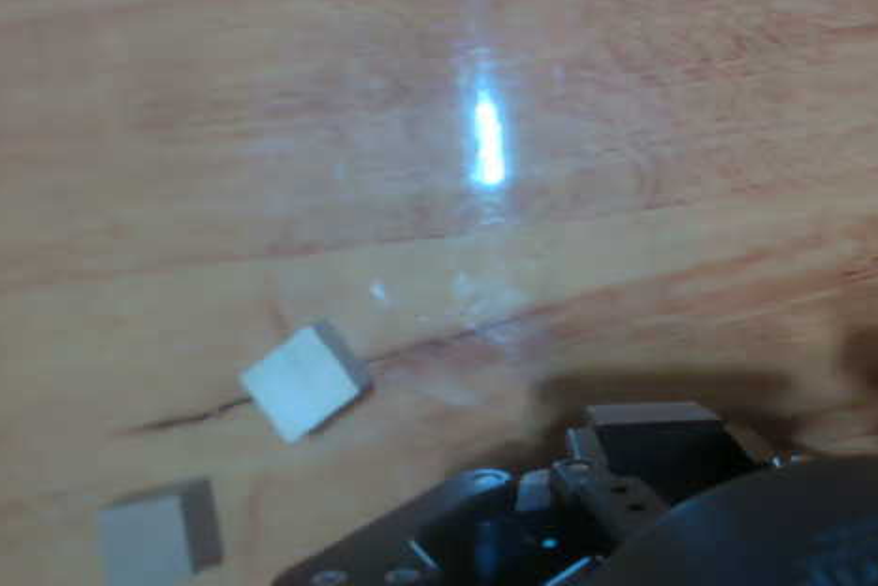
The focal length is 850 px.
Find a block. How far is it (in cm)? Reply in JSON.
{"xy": [309, 377], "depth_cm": 29.5}
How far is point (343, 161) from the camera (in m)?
0.326
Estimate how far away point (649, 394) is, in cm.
32.6
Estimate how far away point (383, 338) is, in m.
0.326
